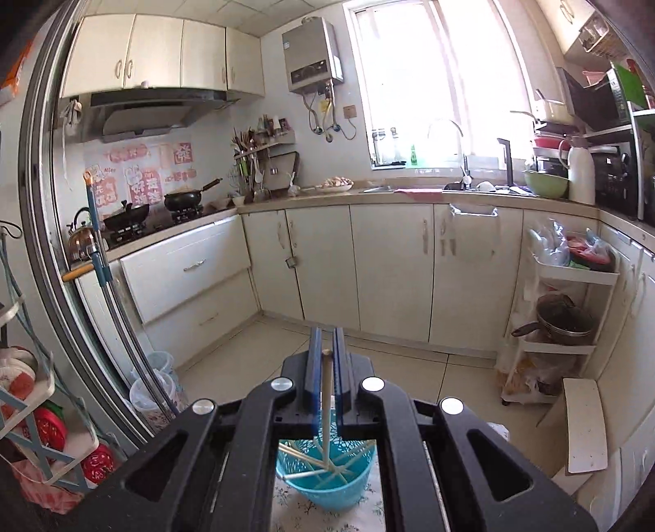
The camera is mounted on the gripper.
What depth does the camera see the spot at pixel column 411, row 269 at, in centimeters? No need to be exact. Just the number.
Answer: 104
From where this photo was taken, how far away is the spot at pixel column 426, row 395, in centimeters? No need to be exact. Just the number.
Answer: 93
i need the depth for the spot at pixel column 241, row 166
In centimeters, please. No need to be exact. Just the number.
Answer: 175
Distance of the spot at pixel column 319, row 225 from the lens, in centimeters? No need to be exact. Just the number.
Answer: 119
Depth estimate for the spot at pixel column 433, row 321, please. In centimeters, please. No need to be exact. Just the number.
Answer: 108
Report the depth value at the spot at pixel column 439, row 109. In centimeters, please. No need to be exact. Just the number.
Answer: 116
Camera distance of the spot at pixel column 474, row 233, in centimeters? No need to be exact. Just the number.
Answer: 74
From the spot at pixel column 433, row 321, how far is the spot at pixel column 439, row 109, in centimeters? No need to be exact. Just the number.
Answer: 122
